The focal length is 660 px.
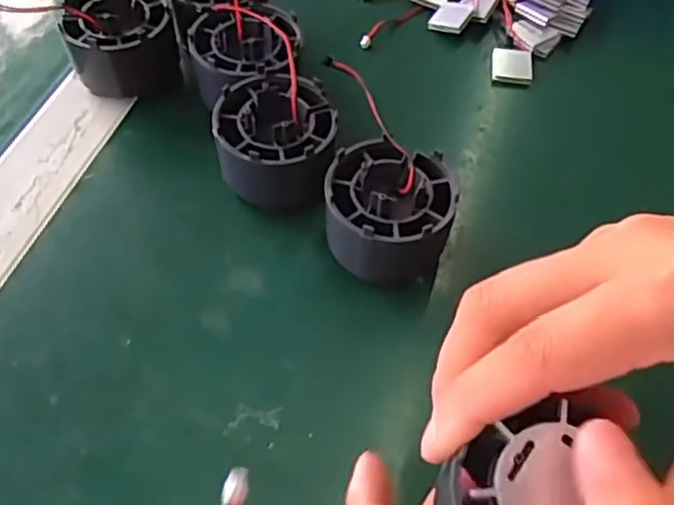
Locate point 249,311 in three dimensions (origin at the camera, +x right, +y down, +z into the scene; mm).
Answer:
(-36, 24, 270)

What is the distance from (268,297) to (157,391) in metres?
0.06

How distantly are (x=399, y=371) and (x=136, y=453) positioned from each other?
10.1 cm

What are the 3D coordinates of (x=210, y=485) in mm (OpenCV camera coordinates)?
(-44, 82, 232)

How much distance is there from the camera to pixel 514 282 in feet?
0.59

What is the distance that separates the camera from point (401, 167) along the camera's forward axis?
0.27 m

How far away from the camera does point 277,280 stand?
27.9 cm

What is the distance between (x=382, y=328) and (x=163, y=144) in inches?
5.54

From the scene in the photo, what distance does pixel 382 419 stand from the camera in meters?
0.25

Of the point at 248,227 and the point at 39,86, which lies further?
the point at 39,86

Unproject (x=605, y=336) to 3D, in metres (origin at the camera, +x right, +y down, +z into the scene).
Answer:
(0.065, 0.020, 0.159)

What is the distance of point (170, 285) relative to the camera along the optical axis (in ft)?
0.91

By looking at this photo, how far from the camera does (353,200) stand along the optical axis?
0.26m

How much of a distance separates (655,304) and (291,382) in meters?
0.14

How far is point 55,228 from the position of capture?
290 mm

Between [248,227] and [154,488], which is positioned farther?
[248,227]

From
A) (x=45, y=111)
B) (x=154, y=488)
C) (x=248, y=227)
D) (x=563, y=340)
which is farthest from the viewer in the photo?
(x=45, y=111)

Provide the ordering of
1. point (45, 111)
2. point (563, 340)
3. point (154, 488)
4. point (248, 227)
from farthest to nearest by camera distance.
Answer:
point (45, 111) > point (248, 227) > point (154, 488) > point (563, 340)

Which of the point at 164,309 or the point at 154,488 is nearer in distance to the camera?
the point at 154,488

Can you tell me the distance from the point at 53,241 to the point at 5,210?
0.095 ft

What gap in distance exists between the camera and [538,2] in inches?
14.57

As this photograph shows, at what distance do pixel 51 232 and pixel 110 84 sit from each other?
82 mm

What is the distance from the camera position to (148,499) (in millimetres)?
228
